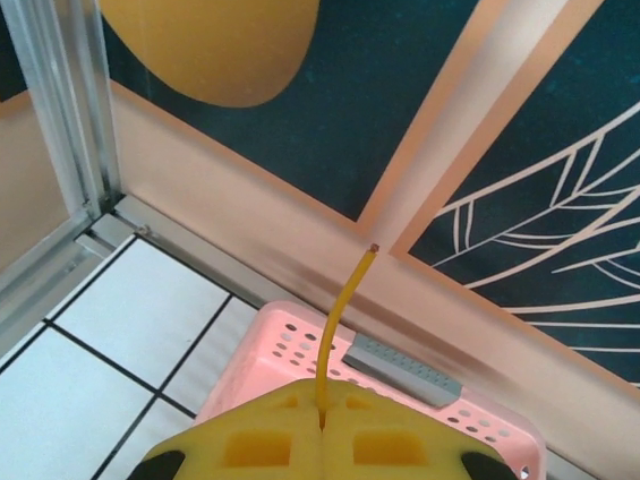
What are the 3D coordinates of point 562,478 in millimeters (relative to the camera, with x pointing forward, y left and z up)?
(374, -203, -200)

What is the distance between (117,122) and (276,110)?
0.166 meters

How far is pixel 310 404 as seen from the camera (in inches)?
3.12

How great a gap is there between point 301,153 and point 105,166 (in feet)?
0.697

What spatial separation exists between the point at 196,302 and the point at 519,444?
0.263 metres

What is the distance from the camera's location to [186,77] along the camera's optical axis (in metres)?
0.298

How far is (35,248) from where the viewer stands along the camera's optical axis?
38.5 cm

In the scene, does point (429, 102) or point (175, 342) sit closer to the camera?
point (429, 102)

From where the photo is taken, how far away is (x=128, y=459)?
0.984 feet

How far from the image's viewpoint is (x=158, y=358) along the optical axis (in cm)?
34.1

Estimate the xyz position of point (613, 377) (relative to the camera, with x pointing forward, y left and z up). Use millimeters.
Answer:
(305, -200, -94)

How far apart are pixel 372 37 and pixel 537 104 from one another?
85 mm

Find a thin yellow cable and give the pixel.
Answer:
[339, 309]

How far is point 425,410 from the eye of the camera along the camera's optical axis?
32.0 centimetres

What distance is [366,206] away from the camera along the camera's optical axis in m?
0.303

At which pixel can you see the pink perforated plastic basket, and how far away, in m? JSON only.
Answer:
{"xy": [284, 356], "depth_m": 0.337}

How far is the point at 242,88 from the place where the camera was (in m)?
0.282

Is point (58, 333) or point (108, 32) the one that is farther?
point (58, 333)

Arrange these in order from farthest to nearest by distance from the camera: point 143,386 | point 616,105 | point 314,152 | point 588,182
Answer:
1. point 143,386
2. point 314,152
3. point 588,182
4. point 616,105
